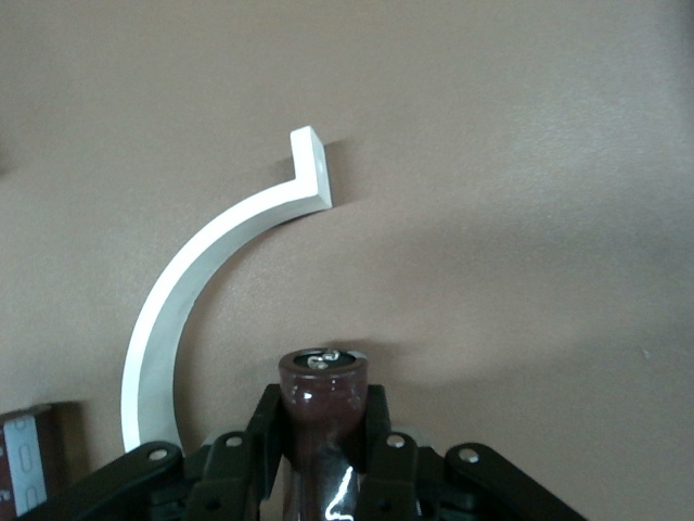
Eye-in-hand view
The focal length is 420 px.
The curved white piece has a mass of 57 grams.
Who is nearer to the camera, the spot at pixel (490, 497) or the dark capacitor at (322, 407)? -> The spot at pixel (490, 497)
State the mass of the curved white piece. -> The curved white piece has a mass of 57 grams.
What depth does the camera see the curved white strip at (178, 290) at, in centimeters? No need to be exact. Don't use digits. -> Fifteen centimetres
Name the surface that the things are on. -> A plain beige-brown surface
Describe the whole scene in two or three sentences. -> A black gripper at the bottom of the view has its jaws around a glossy brown cylinder that looks like a capacitor. Behind it lies a curved white piece with a bent end, and part of another brown object with a pale stripe shows at the lower left. The background is a plain beige-brown surface with soft shadows.
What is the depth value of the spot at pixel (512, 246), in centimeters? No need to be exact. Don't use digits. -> Sixteen centimetres
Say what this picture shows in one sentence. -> A black gripper is around a shiny dark brown cylinder with metal terminals on top, with a curved white piece lying nearby on a plain surface.
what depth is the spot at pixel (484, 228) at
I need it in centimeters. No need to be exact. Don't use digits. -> Sixteen centimetres
